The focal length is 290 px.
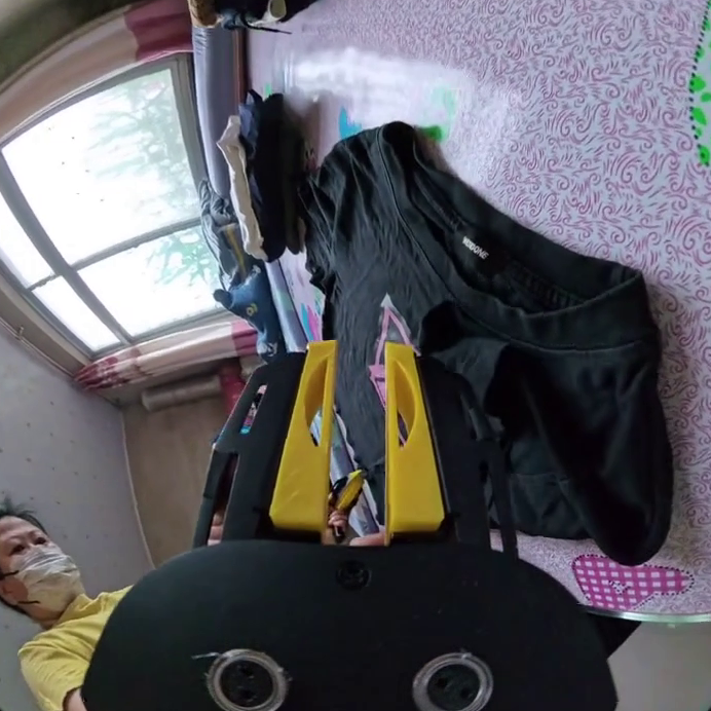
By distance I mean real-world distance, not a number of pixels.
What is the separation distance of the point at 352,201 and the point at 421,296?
180mm

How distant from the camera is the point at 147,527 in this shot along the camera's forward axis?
2.426 m

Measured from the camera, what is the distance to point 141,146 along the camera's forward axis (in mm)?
1253

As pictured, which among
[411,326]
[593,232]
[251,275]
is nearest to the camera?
[593,232]

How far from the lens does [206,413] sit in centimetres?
315.9

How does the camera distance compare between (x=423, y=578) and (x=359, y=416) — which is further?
(x=359, y=416)

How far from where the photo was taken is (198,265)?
7.339ft

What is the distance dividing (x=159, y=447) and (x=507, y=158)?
3.842 meters

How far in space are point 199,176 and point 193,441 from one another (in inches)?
109.02

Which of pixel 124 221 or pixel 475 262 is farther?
pixel 124 221

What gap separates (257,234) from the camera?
0.646 m

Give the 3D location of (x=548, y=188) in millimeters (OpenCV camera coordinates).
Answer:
(107, -91, 122)

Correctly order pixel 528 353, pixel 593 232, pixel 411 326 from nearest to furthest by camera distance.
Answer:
pixel 593 232 → pixel 528 353 → pixel 411 326

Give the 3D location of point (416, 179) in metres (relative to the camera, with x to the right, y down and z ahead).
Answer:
(0.052, -0.146, 0.212)

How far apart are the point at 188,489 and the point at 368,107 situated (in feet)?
11.791

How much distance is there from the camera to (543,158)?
0.116m

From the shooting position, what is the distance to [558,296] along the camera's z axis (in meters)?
0.134

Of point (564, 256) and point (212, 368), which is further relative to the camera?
point (212, 368)

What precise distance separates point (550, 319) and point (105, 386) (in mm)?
3423

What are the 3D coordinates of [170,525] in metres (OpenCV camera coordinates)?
(-2.053, 1.910, 2.500)

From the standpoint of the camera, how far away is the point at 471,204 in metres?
0.174

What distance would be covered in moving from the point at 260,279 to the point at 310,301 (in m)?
0.717

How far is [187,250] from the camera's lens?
80.36 inches
